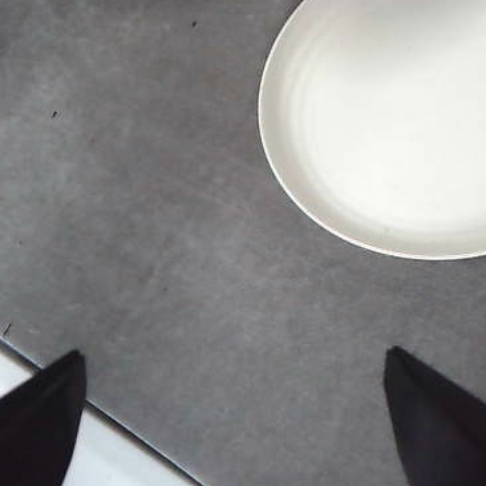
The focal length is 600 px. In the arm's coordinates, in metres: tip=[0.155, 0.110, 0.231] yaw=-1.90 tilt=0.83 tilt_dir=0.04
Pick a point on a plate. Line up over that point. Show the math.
Plate: at (454, 88)
Spot straight below the gripper: (384, 430)
Offset right in the picture: about 0.058 m
Offset up in the picture: about 0.190 m
Picture right, in the arm's axes = (cos(yaw), sin(yaw)) = (cos(-1.90), sin(-1.90)) = (-0.323, -0.946)
Picture up, in the arm's axes = (-sin(yaw), cos(yaw)) = (0.946, -0.323)
Move = offset right * picture right + offset up * picture up = 0.058 * (-0.323, -0.946) + 0.190 * (0.946, -0.323) = (0.161, -0.116) m
Goal = tip + move = (0.155, 0.110) + (0.161, -0.116) = (0.316, -0.006) m
Length of the move = sqrt(0.161^2 + (-0.116)^2) = 0.198 m
Already lined up (within 0.02 m)? 0.198 >= 0.02, so no
